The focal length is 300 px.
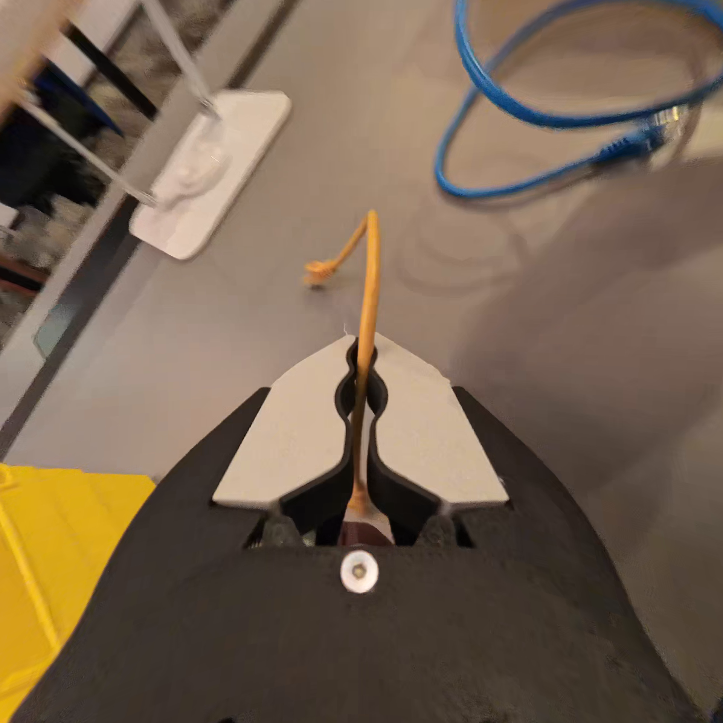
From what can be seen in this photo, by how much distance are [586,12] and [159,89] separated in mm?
3320

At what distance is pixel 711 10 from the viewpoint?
18.6cm

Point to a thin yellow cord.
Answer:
[369, 289]

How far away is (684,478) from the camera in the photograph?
13.6cm

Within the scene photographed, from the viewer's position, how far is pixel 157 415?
286 mm

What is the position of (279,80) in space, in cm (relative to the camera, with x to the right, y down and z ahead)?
(-9.9, -34.2, 37.0)

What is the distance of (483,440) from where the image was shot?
0.251 feet

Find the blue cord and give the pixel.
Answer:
[508,113]

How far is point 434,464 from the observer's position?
7.1 cm

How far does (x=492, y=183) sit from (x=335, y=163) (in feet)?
0.497

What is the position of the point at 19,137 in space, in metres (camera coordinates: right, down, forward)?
(-1.355, -0.888, 1.203)

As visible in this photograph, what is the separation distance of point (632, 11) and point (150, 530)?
0.390 m

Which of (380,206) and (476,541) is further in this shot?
(380,206)

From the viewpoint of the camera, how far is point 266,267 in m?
0.285

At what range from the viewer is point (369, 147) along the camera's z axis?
276 millimetres

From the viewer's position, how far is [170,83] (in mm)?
2316

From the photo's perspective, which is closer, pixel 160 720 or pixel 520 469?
pixel 160 720

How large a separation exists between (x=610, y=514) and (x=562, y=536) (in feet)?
0.402

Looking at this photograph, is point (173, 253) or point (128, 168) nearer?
point (173, 253)
